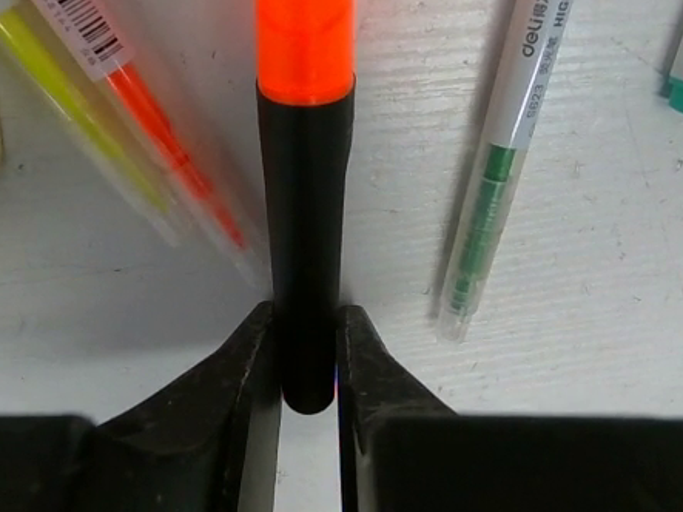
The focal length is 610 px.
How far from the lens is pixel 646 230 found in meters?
0.148

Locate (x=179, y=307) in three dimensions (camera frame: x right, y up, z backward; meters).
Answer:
(-0.039, -0.012, -0.146)

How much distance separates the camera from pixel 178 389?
0.091 meters

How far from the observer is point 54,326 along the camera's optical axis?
145 mm

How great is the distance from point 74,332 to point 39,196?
37 millimetres

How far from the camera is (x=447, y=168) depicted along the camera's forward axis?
133 millimetres

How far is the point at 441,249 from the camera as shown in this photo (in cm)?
14.5

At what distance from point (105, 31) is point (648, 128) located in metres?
0.114

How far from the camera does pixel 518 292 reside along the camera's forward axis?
15.5 cm

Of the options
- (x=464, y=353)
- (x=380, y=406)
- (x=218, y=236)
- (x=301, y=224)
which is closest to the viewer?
(x=380, y=406)

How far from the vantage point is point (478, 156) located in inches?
5.13

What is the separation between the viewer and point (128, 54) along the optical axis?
111mm

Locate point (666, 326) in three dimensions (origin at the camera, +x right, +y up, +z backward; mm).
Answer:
(90, -19, -167)

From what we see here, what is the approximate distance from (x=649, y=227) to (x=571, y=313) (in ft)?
0.097

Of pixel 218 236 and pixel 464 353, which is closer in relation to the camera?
pixel 218 236

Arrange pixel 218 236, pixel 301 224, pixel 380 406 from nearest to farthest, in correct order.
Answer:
pixel 380 406 < pixel 301 224 < pixel 218 236

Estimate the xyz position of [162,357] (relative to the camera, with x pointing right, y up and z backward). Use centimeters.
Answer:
(-4.6, -2.6, -15.4)

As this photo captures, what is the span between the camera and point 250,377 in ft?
0.317

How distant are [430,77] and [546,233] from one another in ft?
0.164

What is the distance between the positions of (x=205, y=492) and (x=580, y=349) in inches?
5.29

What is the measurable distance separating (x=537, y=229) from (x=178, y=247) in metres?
0.084

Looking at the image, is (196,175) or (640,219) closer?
(196,175)

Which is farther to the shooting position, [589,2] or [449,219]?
[449,219]
